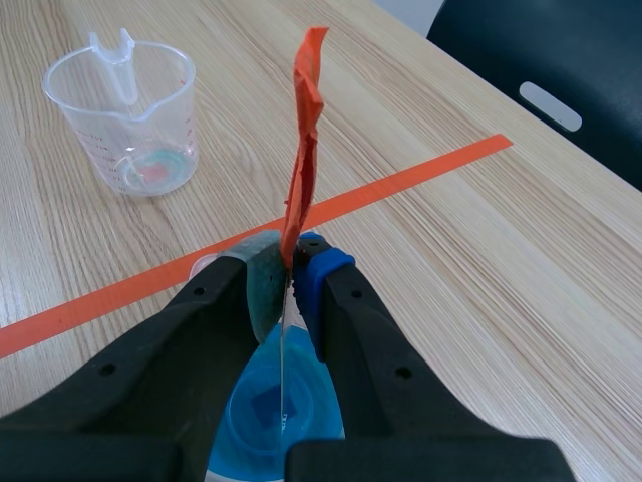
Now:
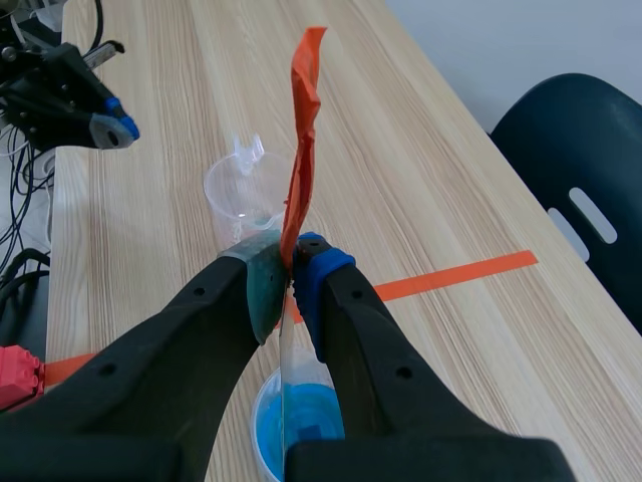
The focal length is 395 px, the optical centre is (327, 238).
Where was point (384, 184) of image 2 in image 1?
hidden
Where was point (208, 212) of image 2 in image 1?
[84, 155]
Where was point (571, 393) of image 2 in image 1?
[597, 273]
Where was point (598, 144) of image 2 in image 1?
[540, 25]
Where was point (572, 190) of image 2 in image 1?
[523, 85]
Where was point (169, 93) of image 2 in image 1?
[17, 38]
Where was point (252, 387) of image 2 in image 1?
hidden
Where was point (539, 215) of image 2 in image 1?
[501, 100]
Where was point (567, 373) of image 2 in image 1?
[585, 252]
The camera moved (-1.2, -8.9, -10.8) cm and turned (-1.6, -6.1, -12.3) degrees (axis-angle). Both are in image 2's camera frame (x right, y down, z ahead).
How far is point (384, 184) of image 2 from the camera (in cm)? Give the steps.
Same point in image 1: hidden, so can't triangulate
Estimated depth ~ 51.8 cm
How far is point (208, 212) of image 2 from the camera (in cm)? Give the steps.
Same point in image 1: (84, 155)
Lens distortion: small
Corrected for the turn = (84, 155) rotated by (1.6, 6.1, 12.3) degrees = (159, 105)
Disparity in y = 105 - 212 = -107 px
Pixels from centre = 105 - 238 = -133 px
Depth = (focal length * move down - pixels from centre * move ahead) / disparity = (395 * (-8.9) - (-133) * (-10.8)) / (-107) = (-3515.5 - 1436.4) / (-107) = -4951.9 / (-107) = 46.3 cm
